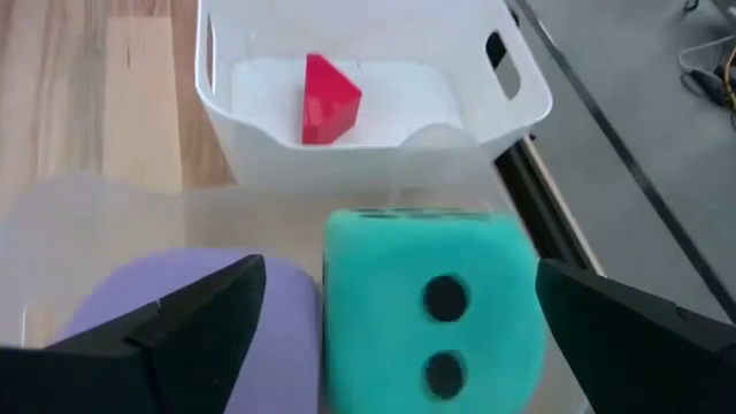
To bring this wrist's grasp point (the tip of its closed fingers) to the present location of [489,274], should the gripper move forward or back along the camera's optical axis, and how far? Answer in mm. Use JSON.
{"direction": "forward", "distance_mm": 22}

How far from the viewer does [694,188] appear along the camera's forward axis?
172.0cm

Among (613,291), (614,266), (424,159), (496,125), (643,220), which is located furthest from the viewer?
(643,220)

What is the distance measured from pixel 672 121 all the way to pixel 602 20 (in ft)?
2.602

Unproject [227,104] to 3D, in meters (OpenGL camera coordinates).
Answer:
(-0.097, 0.072, -0.256)

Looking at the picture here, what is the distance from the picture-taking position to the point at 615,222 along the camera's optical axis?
151.7 cm

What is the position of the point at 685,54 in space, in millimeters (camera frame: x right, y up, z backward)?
(1921, 933, -2246)

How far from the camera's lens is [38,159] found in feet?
0.736

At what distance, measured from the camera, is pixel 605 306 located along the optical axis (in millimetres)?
80

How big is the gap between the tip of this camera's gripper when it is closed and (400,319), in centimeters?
2.6

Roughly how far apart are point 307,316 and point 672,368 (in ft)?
0.329

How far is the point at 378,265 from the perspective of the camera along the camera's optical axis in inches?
5.02

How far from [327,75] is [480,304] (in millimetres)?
187

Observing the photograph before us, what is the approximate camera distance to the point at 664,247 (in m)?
1.507

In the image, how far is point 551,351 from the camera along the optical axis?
228 millimetres

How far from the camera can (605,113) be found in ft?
6.082

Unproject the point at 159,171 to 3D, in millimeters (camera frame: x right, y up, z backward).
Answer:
(-133, 23, -237)

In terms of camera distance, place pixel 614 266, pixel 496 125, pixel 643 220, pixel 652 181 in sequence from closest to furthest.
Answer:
pixel 496 125 < pixel 614 266 < pixel 643 220 < pixel 652 181

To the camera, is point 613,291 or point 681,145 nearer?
point 613,291

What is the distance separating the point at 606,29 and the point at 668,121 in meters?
0.710

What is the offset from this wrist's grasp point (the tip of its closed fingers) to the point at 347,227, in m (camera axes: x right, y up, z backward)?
(-0.018, 0.012, -0.029)

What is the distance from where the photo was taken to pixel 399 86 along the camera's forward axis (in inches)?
12.30

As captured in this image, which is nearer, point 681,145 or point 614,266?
point 614,266

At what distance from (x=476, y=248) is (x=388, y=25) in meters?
0.225

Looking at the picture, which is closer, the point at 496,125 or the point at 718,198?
the point at 496,125

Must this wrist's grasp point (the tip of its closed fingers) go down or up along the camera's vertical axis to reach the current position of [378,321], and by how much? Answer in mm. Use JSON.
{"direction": "down", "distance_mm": 20}

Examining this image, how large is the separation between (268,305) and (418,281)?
0.052 m
